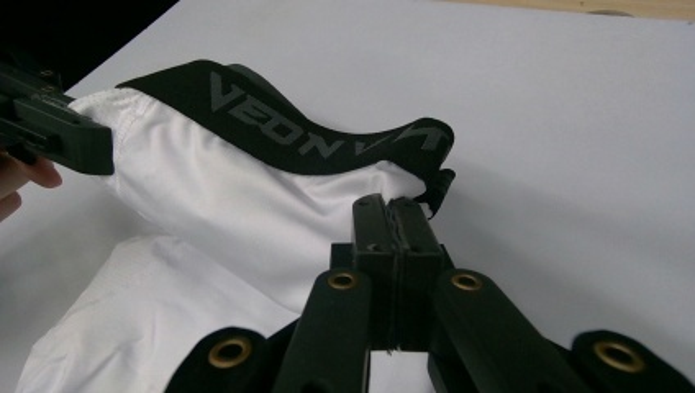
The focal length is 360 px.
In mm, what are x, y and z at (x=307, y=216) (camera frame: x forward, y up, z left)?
(130, -8, 14)

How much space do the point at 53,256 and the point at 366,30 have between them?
33.0 cm

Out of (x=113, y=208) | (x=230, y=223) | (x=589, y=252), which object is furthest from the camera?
(x=113, y=208)

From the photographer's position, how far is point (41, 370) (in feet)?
0.726

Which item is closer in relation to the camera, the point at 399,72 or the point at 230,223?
the point at 230,223

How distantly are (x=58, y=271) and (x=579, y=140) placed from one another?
37.4cm

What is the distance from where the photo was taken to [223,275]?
221 mm

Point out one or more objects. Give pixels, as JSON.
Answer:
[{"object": "waistband", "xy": [320, 130]}]

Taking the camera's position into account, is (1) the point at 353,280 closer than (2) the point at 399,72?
Yes

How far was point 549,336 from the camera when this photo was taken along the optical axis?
146 millimetres

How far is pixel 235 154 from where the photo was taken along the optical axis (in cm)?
14.6

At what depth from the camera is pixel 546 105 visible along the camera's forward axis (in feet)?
0.694

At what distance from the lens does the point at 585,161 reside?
0.184 metres

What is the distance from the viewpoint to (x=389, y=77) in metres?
0.275

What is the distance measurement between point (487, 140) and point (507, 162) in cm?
2.1

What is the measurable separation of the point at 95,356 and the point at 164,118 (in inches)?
6.45

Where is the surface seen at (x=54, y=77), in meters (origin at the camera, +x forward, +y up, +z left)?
(0.182, 0.061, 0.150)

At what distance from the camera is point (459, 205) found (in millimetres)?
193
